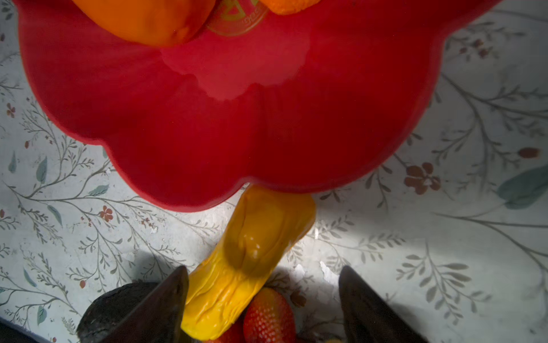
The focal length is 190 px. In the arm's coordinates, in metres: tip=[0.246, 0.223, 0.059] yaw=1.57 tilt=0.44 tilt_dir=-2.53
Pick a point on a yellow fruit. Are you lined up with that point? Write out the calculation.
Yellow fruit: at (251, 251)
Going straight down, the gripper lands at: (265, 269)
Gap right in the picture ≈ -0.007 m
Gap up in the picture ≈ 0.009 m
Picture right, in the arm's axes = (cos(yaw), sin(yaw)) = (cos(1.57), sin(1.57)) = (0.001, 1.000)
Picture up, in the arm's axes = (-sin(yaw), cos(yaw)) = (-1.000, 0.001)
Move = gap right × picture right + gap up × picture up = -0.007 × (0.001, 1.000) + 0.009 × (-1.000, 0.001) = (-0.009, -0.007) m
New position = tip + move = (0.246, 0.223) + (-0.009, -0.007) = (0.237, 0.216) m
Distance to move = √((-0.009)² + (-0.007)²) = 0.011 m
Lined up (within 0.02 m)? 0.011 < 0.02, so yes
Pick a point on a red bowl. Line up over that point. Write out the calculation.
Red bowl: at (207, 134)
Going straight down, the gripper lands at: (265, 269)
Gap right in the picture ≈ -0.046 m
Gap up in the picture ≈ 0.067 m
Picture right, in the arm's axes = (cos(yaw), sin(yaw)) = (cos(1.57), sin(1.57)) = (0.001, 1.000)
Picture up, in the arm's axes = (-sin(yaw), cos(yaw)) = (-1.000, 0.001)
Move = gap right × picture right + gap up × picture up = -0.046 × (0.001, 1.000) + 0.067 × (-1.000, 0.001) = (-0.067, -0.046) m
New position = tip + move = (0.246, 0.223) + (-0.067, -0.046) = (0.179, 0.177) m
Distance to move = √((-0.067)² + (-0.046)²) = 0.081 m
Already lined up (within 0.02 m)? 0.081 ≥ 0.02, so no
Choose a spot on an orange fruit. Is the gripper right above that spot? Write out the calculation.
Orange fruit: at (142, 20)
Going straight down, the gripper lands at: (265, 269)
Gap right in the picture ≈ -0.062 m
Gap up in the picture ≈ 0.120 m
Picture right, in the arm's axes = (cos(yaw), sin(yaw)) = (cos(1.57), sin(1.57)) = (0.001, 1.000)
Picture up, in the arm's axes = (-sin(yaw), cos(yaw)) = (-1.000, 0.001)
Move = gap right × picture right + gap up × picture up = -0.062 × (0.001, 1.000) + 0.120 × (-1.000, 0.001) = (-0.120, -0.062) m
New position = tip + move = (0.246, 0.223) + (-0.120, -0.062) = (0.126, 0.161) m
Distance to move = √((-0.120)² + (-0.062)²) = 0.135 m
Lined up (within 0.02 m)? 0.135 ≥ 0.02, so no
